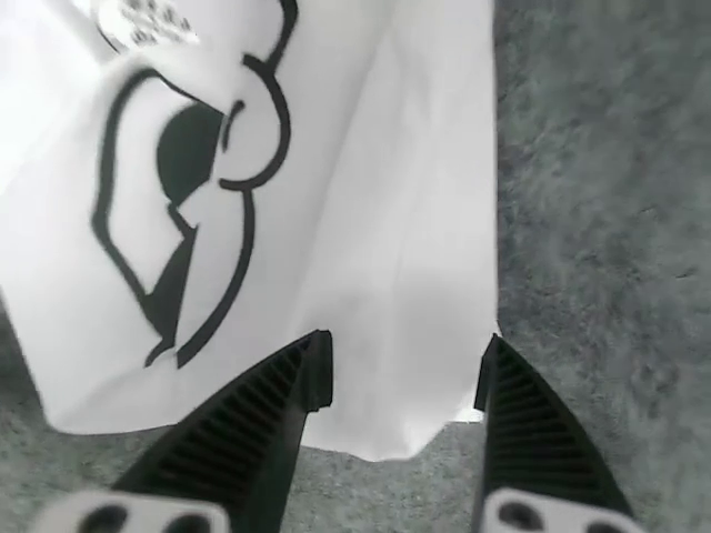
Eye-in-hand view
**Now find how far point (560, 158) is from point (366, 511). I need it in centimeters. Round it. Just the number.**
16

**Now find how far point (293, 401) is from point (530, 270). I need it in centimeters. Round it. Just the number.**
10

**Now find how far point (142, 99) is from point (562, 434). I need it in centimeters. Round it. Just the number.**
14

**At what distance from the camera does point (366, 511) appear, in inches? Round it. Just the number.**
8

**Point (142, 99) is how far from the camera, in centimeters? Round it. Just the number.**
14

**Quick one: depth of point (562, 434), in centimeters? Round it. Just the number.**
9

